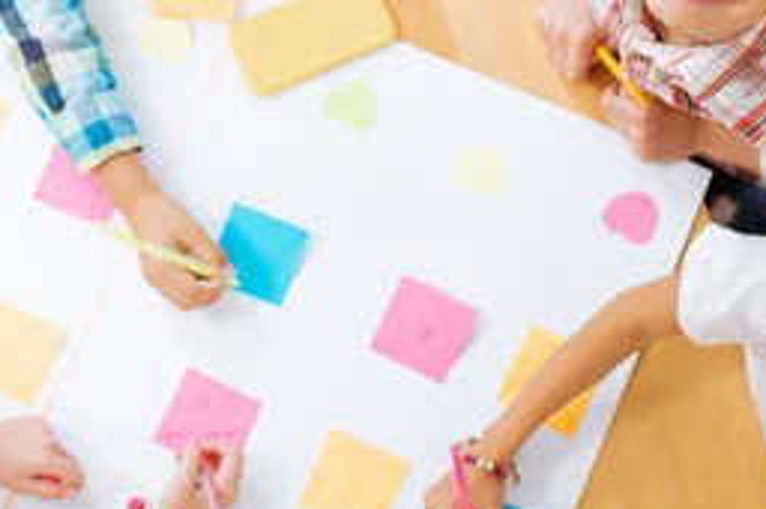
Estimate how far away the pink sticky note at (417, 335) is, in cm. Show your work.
Edge pixels: (385, 309), (465, 350)
Real span ≈ 6.5 cm
Span in the image = √((465 − 385)² + (350 − 309)²) = 90 px
Focal length ≈ 1490 px
Distance = focal length × real span ÷ span in the image = 1490 × 6.5 ÷ 90 = 107.6 cm
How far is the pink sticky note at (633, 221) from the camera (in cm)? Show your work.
Edge pixels: (602, 217), (658, 217)
Real span ≈ 4.2 cm
Span in the image = 658 − 602 = 56 px
Distance = focal length × real span ÷ span in the image = 1490 × 4.2 ÷ 56 = 111.8 cm
